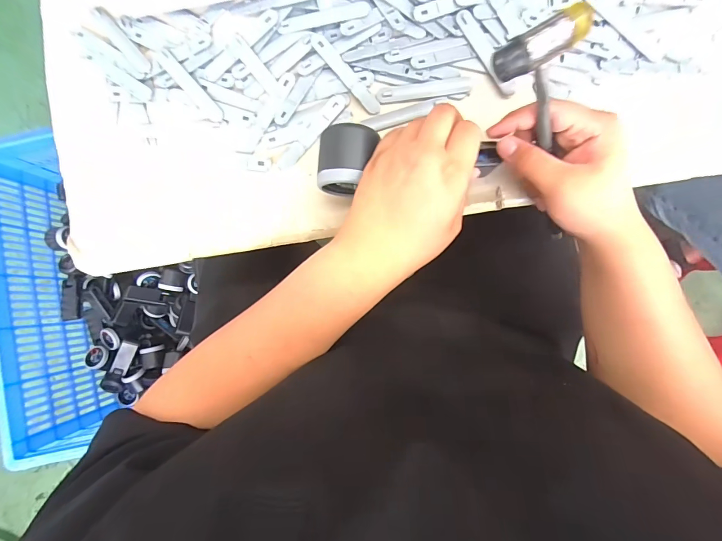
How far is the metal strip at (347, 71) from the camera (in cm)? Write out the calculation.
Endpoints: (312, 34), (378, 113)
Actual size ≈ 10.3 cm
Size in the image = √((378 - 312)² + (113 - 34)²) = 103 px
Focal length ≈ 350 px
Depth = focal length × actual size / size in the image = 350 × 10.3 / 103 = 35.0 cm
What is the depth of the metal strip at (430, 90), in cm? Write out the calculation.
Endpoints: (376, 97), (472, 84)
Actual size ≈ 9.7 cm
Size in the image = √((472 - 376)² + (97 - 84)²) = 97 px
Depth = focal length × actual size / size in the image = 350 × 9.7 / 97 = 35.0 cm
